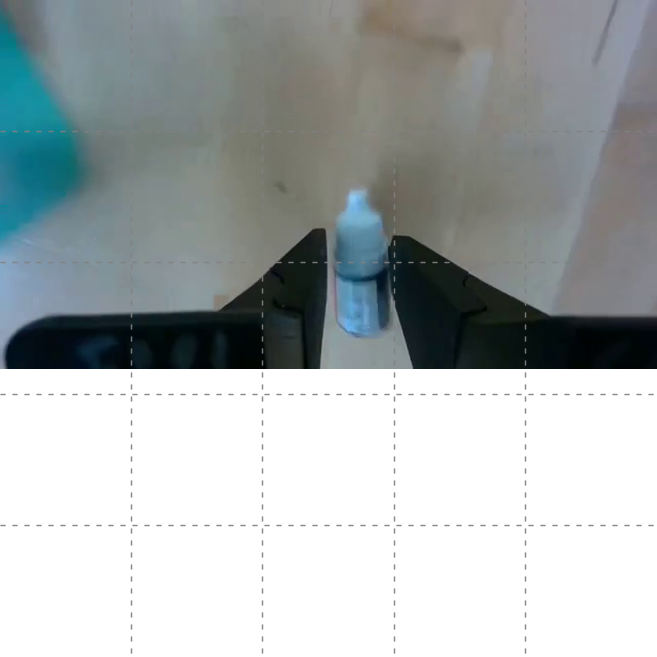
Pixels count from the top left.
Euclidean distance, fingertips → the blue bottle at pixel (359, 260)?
~1.0 centimetres
